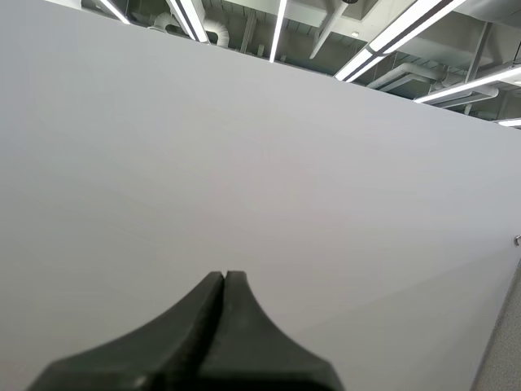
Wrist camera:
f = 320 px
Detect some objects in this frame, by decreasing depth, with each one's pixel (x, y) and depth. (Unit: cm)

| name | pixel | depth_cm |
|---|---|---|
| white ceiling pipe | [408, 77] | 435.1 |
| white ceiling pipe | [400, 71] | 424.9 |
| white ceiling pipe | [321, 36] | 409.7 |
| white ceiling pipe | [216, 27] | 406.7 |
| white ceiling pipe | [160, 23] | 403.5 |
| white ceiling pipe | [488, 93] | 396.7 |
| linear ceiling light | [475, 83] | 341.8 |
| linear ceiling light | [277, 32] | 328.0 |
| linear ceiling light | [421, 15] | 212.1 |

